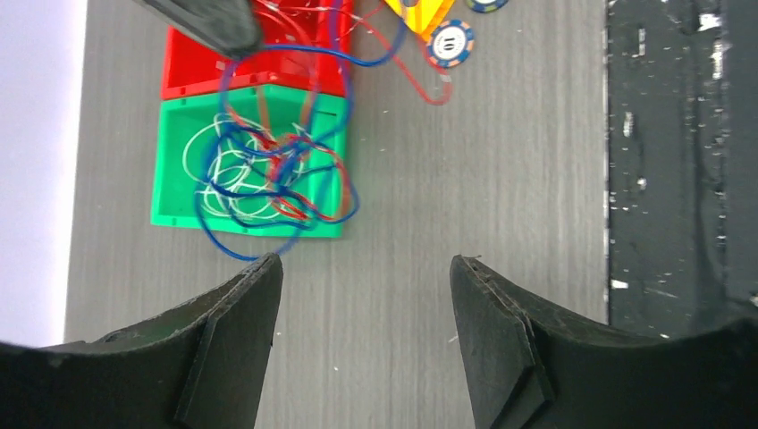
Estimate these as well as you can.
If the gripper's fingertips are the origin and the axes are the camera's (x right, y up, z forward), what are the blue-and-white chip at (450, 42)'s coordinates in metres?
(0.063, 0.162, 0.170)

